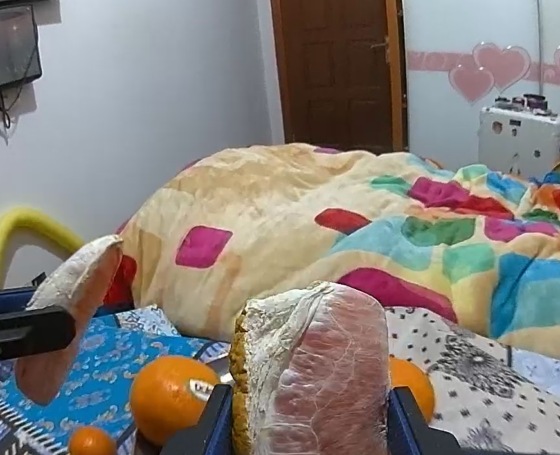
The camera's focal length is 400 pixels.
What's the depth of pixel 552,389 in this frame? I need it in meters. 0.334
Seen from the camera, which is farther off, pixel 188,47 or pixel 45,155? pixel 188,47
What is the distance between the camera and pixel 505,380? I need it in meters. 0.260
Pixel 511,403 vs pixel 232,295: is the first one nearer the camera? Yes
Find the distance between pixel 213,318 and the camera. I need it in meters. 0.543
